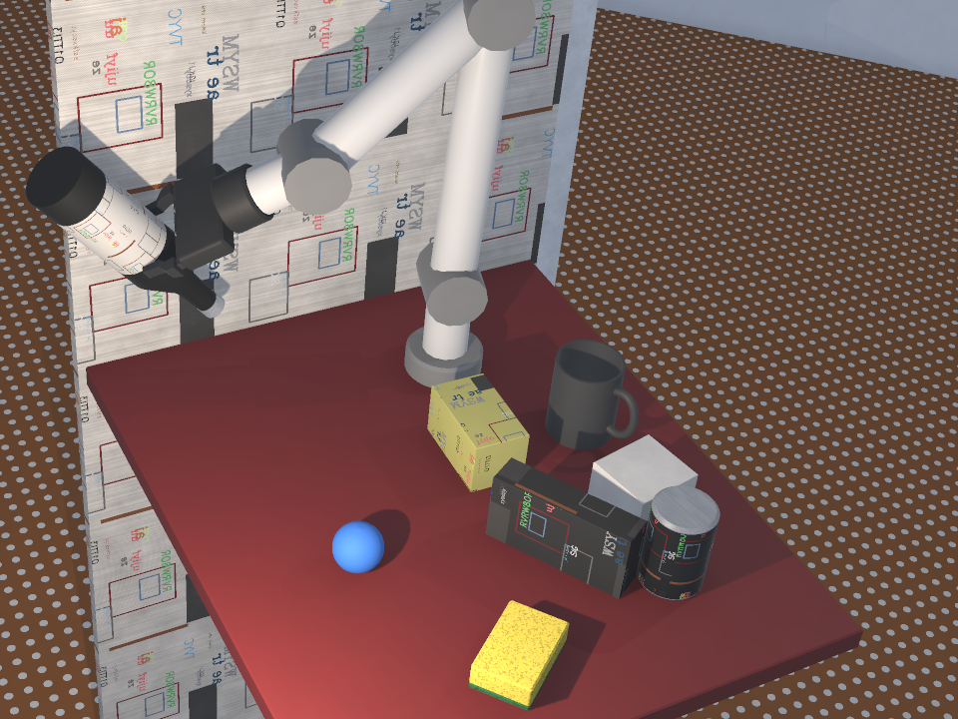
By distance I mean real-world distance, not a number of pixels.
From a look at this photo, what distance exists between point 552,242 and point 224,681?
1323 millimetres

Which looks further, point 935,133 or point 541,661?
point 935,133

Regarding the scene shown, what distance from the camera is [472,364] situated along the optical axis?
6.793 ft

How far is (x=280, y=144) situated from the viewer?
1.84m

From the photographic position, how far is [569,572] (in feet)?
6.07

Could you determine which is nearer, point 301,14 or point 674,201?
point 301,14

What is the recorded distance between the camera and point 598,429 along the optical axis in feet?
6.56

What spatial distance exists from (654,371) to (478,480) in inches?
64.82

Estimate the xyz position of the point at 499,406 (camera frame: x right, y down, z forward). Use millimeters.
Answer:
(24, 56, 1957)

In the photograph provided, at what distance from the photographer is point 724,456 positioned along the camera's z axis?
3342mm

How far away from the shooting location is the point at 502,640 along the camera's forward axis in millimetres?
1725

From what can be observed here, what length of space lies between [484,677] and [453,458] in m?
0.34

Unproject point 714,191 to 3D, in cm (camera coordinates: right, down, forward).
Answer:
(57.7, -41.3, 410.6)

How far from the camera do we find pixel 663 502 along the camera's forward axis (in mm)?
1796

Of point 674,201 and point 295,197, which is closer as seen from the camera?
point 295,197

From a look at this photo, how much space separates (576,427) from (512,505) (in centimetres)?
19.0

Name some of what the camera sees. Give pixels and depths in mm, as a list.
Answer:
- sponge (518, 655): 1711 mm

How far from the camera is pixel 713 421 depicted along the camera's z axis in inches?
134.77
